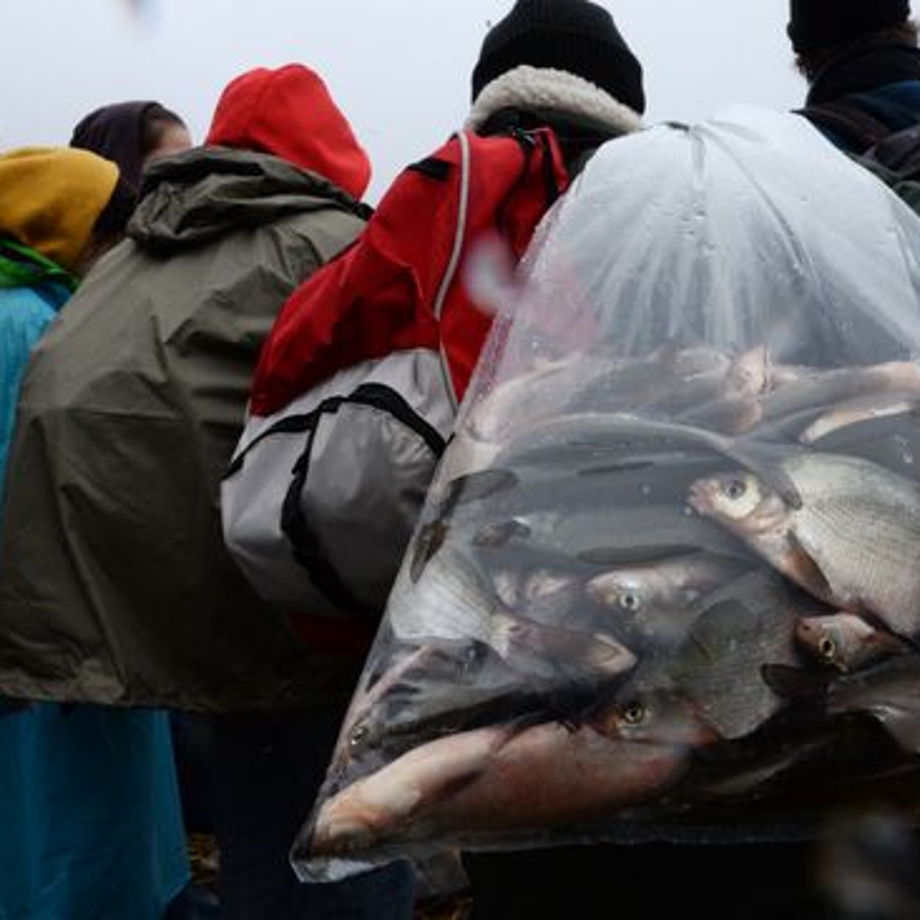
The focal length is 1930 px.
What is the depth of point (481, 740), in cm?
178.0
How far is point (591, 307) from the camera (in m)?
2.00
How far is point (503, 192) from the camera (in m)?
2.15
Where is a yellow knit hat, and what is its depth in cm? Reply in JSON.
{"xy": [43, 199], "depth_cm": 310.0}
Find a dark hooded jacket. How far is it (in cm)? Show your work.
Pixel: (167, 443)
Opposite edges: (101, 700), (277, 71)
Span in pixels = sqrt((277 - 101)^2 + (700 - 71)^2) = 653 px
True span ≈ 86.3 cm
Distance from the camera = focal length * true span / span in pixels = 1930 * 86.3 / 653 = 255.1 cm
